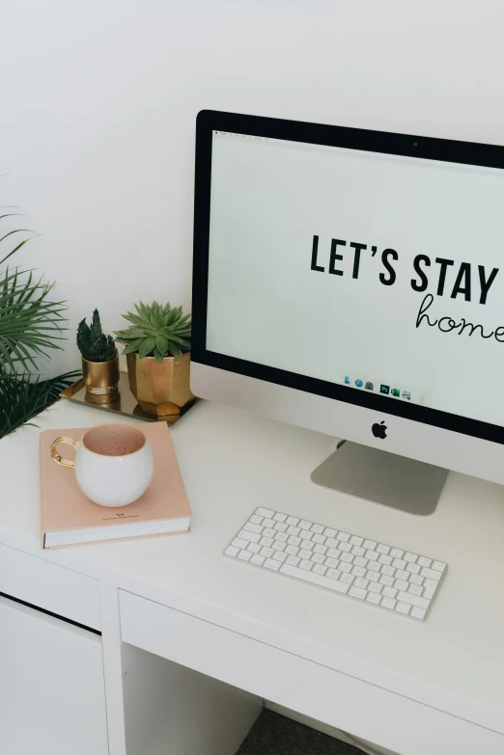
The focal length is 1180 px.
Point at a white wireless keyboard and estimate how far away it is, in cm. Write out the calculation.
Pixel: (340, 562)
Endpoints: (238, 533), (436, 591)
Span in pixels = √((436 − 238)² + (591 − 533)²) = 206 px
True span ≈ 25.4 cm
Distance from the camera = focal length × true span / span in pixels = 1180 × 25.4 / 206 = 145.5 cm
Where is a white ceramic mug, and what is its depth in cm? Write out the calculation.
Pixel: (110, 463)
Endpoints: (51, 444), (152, 476)
Span in pixels = √((152 − 51)² + (476 − 444)²) = 106 px
True span ≈ 13.2 cm
Distance from the camera = focal length × true span / span in pixels = 1180 × 13.2 / 106 = 146.9 cm
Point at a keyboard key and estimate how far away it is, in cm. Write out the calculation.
Pixel: (315, 579)
Endpoints: (275, 562), (348, 589)
Span in pixels = √((348 − 275)² + (589 − 562)²) = 78 px
True span ≈ 9.3 cm
Distance from the camera = focal length × true span / span in pixels = 1180 × 9.3 / 78 = 140.7 cm
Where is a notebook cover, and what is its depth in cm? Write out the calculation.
Pixel: (94, 515)
Endpoints: (42, 496), (182, 484)
Span in pixels = √((182 − 42)² + (496 − 484)²) = 141 px
True span ≈ 18.2 cm
Distance from the camera = focal length × true span / span in pixels = 1180 × 18.2 / 141 = 152.3 cm
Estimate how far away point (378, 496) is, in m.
1.583
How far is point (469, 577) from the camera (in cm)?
144.7
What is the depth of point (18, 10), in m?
1.831
